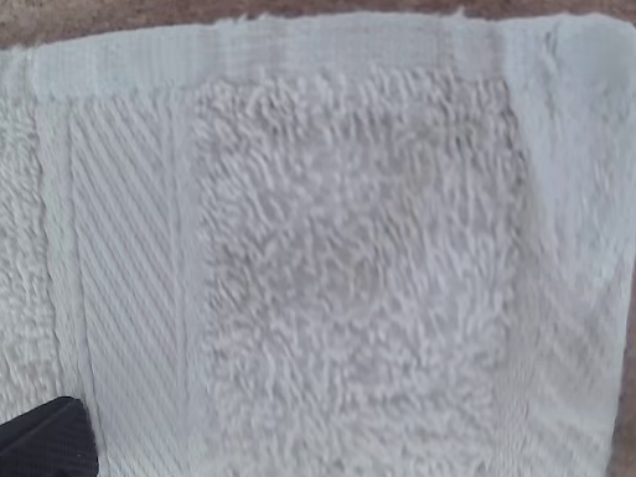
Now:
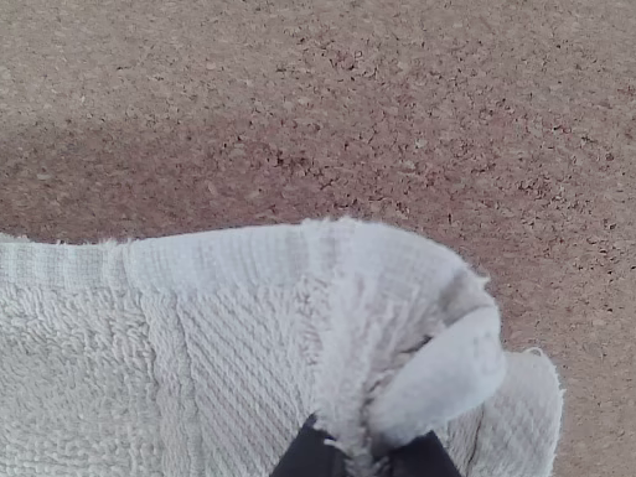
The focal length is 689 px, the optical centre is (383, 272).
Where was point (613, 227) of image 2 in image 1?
out of view
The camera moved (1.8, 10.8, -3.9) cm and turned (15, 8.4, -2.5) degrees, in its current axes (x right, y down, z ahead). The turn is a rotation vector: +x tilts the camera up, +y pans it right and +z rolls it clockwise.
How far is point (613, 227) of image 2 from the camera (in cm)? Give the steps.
In image 1: out of view, so can't triangulate
Depth by eye ~ 14.0 cm
